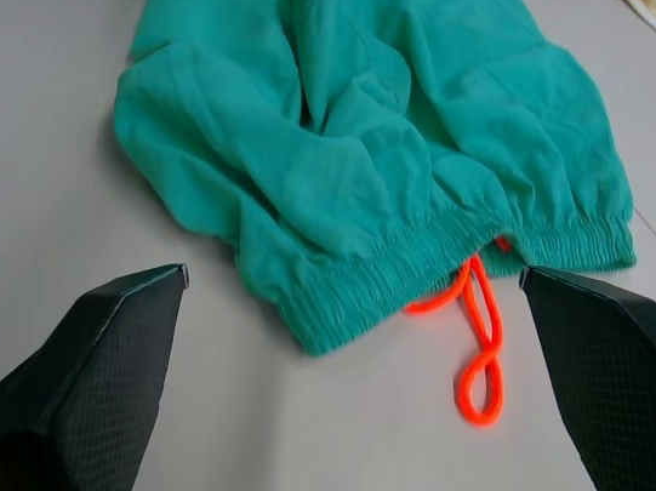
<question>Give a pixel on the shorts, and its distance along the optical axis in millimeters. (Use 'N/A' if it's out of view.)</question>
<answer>x=401, y=115, 232 mm</answer>
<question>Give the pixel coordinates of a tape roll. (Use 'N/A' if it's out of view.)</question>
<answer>N/A</answer>
